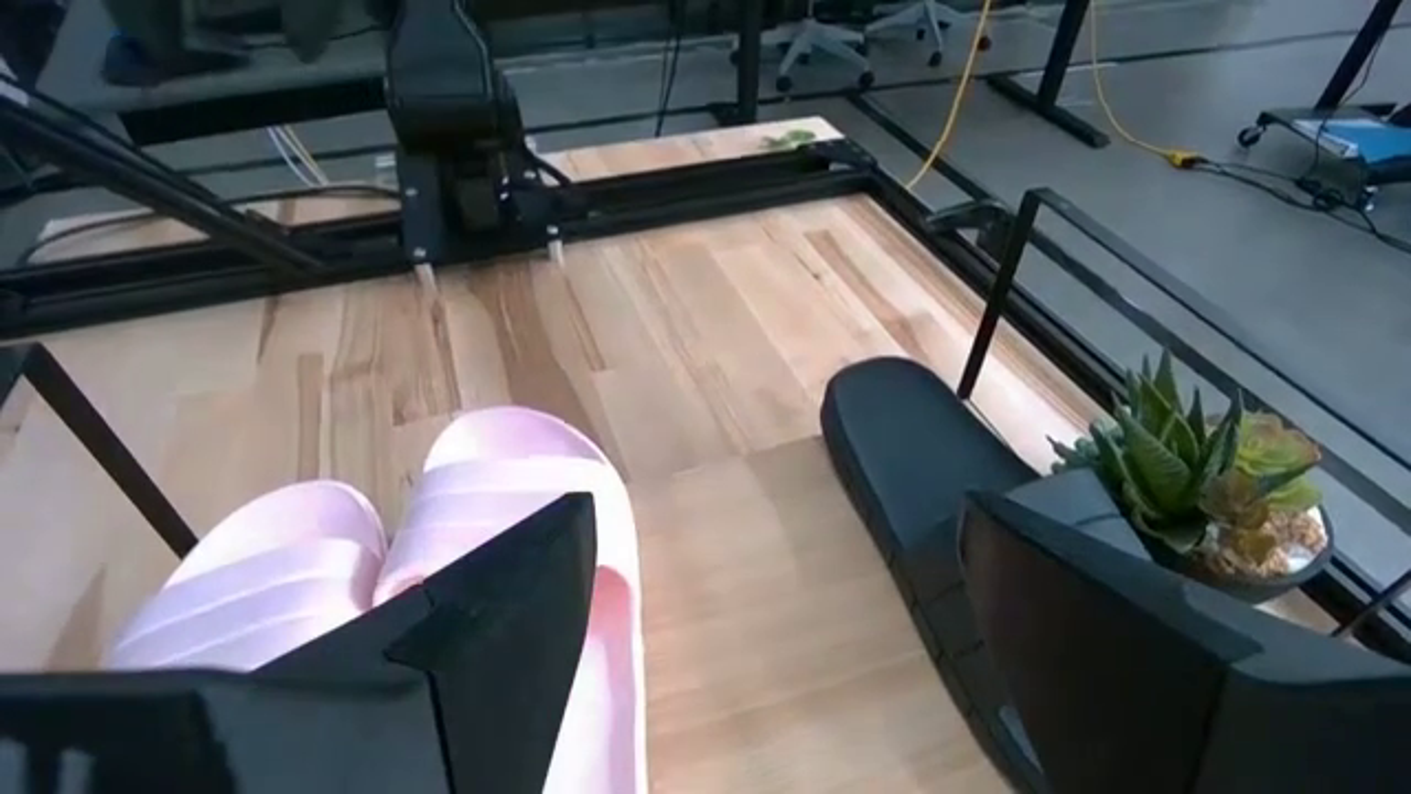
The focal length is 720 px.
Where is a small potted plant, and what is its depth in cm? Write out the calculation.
Position in the image: (1202, 475)
Edges: (1127, 402), (1312, 575)
Span in the image = √((1312 - 1127)² + (575 - 402)²) = 253 px
True span ≈ 11.6 cm
Distance from the camera = focal length · true span / span in the image = 720 · 11.6 / 253 = 33.0 cm
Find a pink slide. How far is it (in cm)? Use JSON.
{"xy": [292, 570], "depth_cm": 27.0}
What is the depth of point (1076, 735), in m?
0.078
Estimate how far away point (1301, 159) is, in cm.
291.0
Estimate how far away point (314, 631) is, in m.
0.244
